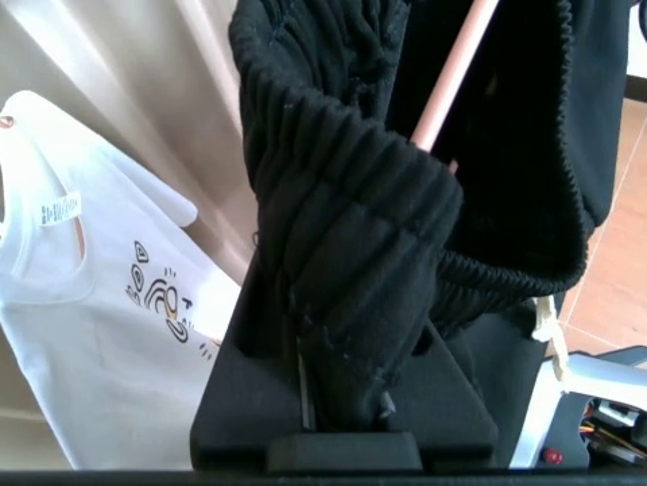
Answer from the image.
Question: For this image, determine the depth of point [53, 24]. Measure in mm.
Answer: That's 478 mm.

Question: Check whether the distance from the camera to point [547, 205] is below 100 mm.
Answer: no

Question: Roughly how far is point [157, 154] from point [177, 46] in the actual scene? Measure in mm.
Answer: About 177 mm apart.

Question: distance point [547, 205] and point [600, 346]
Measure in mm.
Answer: Looks like 1219 mm.

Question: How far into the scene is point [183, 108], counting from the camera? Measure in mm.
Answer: About 745 mm from the camera.

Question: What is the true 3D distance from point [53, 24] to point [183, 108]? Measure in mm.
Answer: The distance is about 276 mm.

